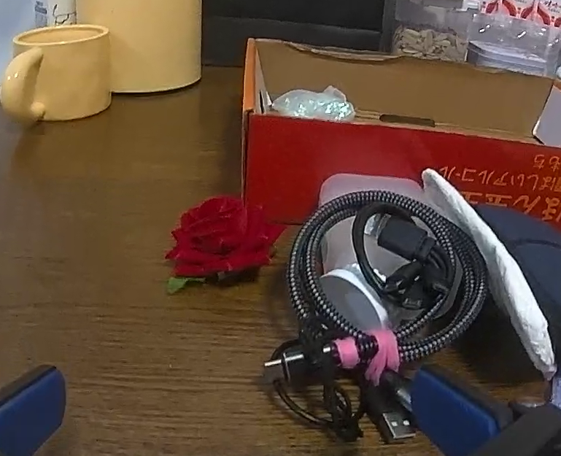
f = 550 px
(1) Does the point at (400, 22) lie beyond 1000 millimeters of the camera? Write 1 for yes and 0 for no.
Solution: 0
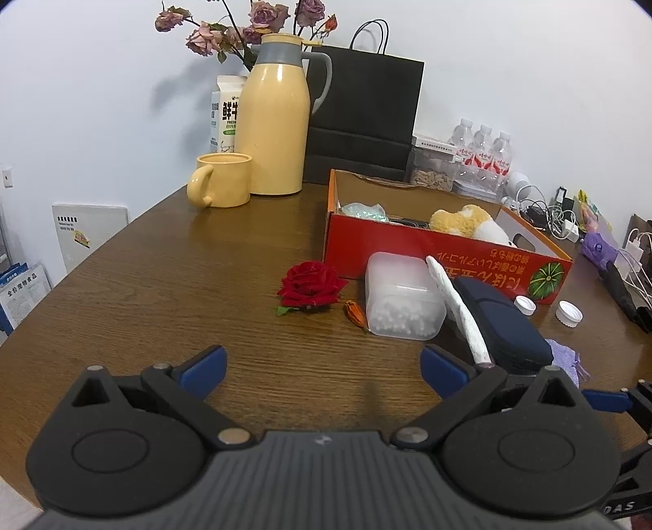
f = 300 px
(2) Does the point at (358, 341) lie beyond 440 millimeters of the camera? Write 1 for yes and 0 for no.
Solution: 0
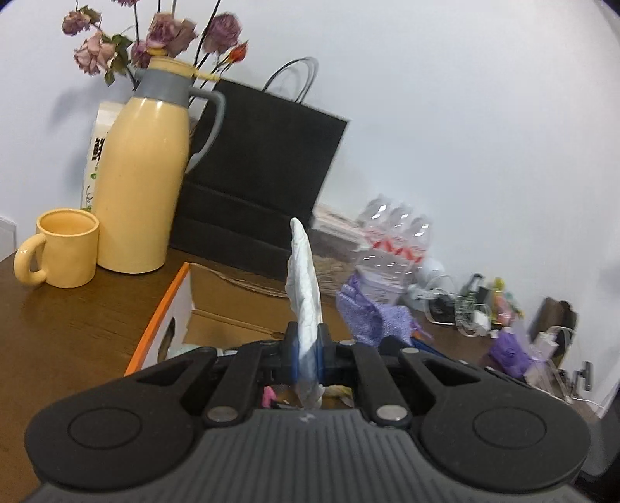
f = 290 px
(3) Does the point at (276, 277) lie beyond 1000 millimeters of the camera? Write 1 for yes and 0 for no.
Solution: 0
